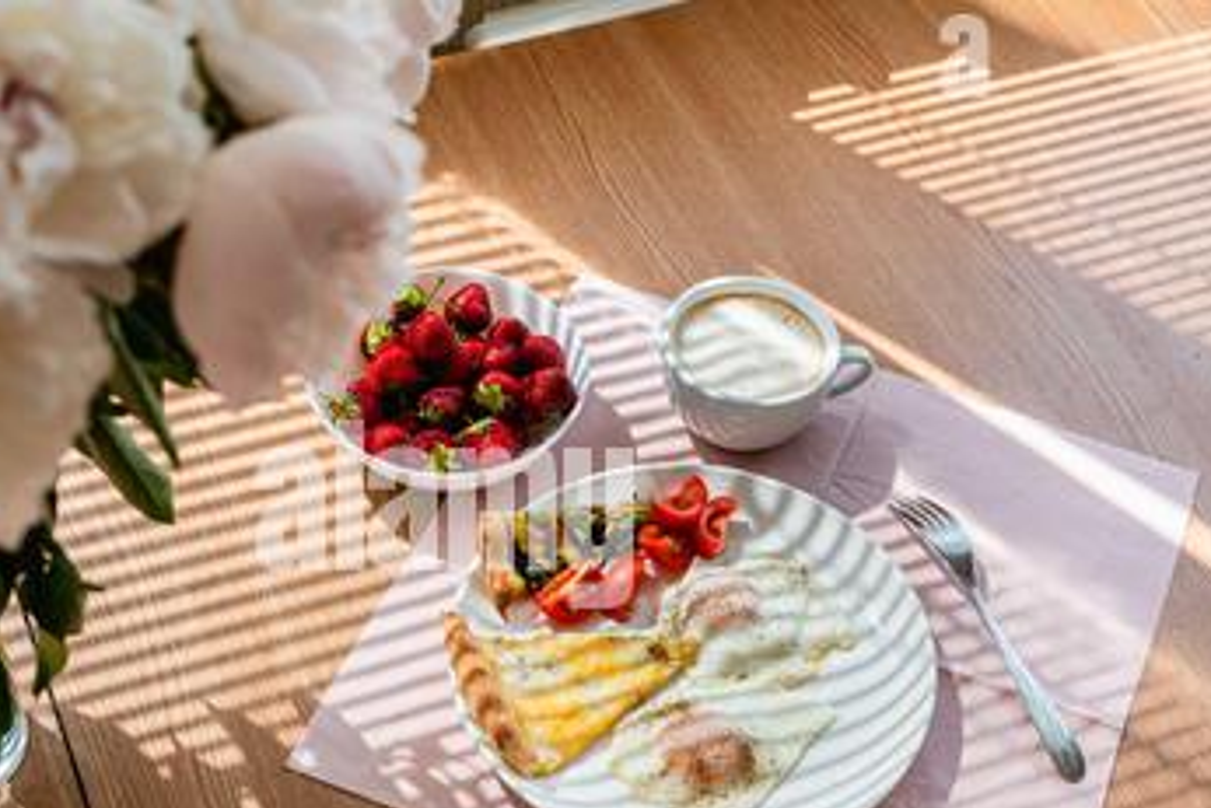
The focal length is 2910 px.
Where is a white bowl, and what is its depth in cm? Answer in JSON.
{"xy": [502, 309], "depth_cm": 166.5}
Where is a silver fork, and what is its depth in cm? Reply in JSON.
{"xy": [971, 585], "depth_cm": 154.3}
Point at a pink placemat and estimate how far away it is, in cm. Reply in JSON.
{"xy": [978, 764], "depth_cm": 149.3}
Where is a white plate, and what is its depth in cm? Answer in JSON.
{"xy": [845, 683], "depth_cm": 151.2}
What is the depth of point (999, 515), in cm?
159.1
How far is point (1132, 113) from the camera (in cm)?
179.7
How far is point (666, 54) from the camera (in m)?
1.850
